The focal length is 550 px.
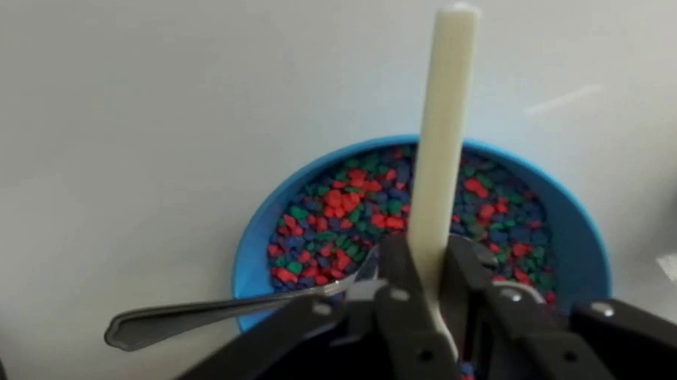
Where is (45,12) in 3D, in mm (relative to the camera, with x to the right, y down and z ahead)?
(-146, -89, 274)

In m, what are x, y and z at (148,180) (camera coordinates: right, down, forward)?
(-0.110, -0.005, 0.313)

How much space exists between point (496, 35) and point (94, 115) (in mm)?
212

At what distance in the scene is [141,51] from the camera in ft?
0.92

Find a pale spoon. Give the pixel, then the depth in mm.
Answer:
(442,117), 146 mm

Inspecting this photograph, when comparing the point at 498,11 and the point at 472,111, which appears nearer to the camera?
the point at 498,11

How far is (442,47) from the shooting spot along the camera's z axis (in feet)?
0.46

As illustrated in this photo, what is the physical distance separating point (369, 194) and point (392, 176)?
0.01 meters

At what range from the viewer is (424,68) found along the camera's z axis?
0.27 metres

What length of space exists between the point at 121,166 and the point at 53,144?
40 millimetres

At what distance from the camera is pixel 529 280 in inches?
11.05

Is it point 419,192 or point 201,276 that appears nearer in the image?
point 419,192

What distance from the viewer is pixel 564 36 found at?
0.858 feet

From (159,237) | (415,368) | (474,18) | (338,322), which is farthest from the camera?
(159,237)

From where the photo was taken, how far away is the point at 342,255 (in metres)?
0.28

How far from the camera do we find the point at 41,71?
28.8 cm

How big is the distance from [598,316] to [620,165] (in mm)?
195

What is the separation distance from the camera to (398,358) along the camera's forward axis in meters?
0.10

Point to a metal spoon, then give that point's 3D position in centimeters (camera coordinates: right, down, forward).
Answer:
(176, 322), at (-7.6, 6.3, 25.2)
